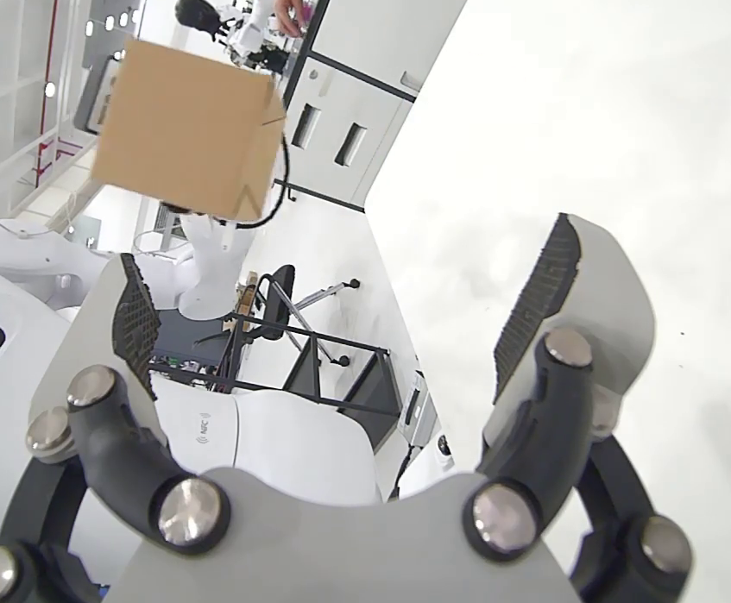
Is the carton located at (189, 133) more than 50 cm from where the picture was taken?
no
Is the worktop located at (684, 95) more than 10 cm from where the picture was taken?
yes
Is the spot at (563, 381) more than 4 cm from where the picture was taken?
yes
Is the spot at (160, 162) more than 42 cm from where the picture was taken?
no
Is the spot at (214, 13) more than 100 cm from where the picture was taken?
yes
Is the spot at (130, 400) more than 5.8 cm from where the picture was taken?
yes
